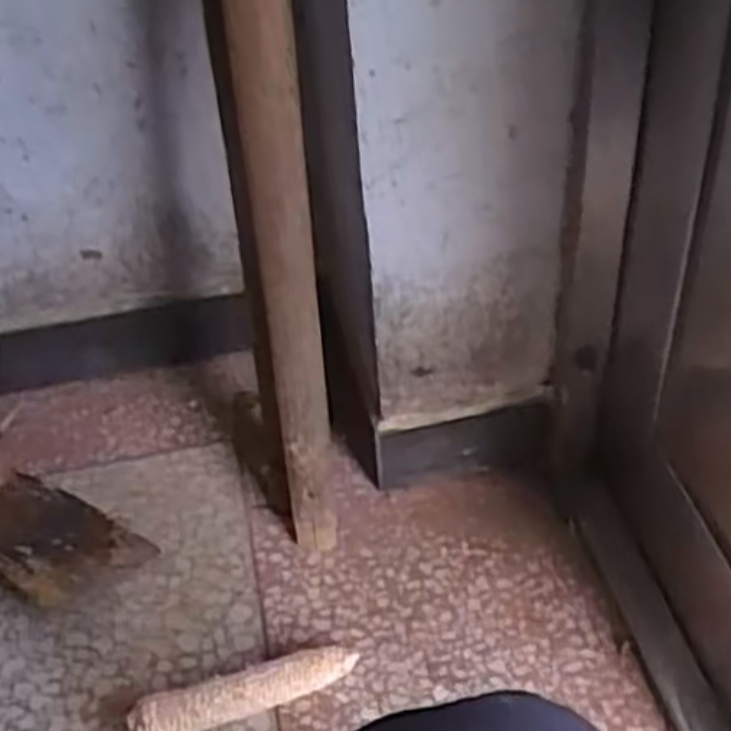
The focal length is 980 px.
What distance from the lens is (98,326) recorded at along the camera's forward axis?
1.306 meters

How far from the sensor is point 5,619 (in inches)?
40.05

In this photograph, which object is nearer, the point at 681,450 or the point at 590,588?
the point at 590,588

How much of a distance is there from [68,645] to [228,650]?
6.54 inches

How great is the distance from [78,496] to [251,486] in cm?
20.8

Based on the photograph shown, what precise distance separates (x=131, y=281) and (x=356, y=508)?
42.3 centimetres

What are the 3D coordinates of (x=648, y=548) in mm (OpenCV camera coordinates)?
(301, 195, 1044)

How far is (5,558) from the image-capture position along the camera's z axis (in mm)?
1054

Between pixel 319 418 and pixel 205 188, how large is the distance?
0.342 metres

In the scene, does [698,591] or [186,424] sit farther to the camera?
[186,424]

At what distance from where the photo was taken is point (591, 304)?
105.4 cm

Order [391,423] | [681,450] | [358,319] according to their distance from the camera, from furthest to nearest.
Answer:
[358,319], [681,450], [391,423]

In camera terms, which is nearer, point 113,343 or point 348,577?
point 348,577

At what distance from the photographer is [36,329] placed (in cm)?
127.7

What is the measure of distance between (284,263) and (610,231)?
0.335 meters

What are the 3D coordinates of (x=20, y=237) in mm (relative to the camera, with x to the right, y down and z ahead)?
(-410, -153, 1173)

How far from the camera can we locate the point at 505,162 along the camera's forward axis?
0.947m

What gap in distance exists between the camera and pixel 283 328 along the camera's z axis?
939 millimetres

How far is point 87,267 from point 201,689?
56.5 centimetres

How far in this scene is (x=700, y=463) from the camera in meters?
1.216

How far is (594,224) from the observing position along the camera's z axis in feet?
3.276

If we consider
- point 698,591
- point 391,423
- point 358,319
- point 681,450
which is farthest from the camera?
point 358,319

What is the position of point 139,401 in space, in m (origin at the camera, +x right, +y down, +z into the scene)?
(-0.297, 0.047, 1.288)
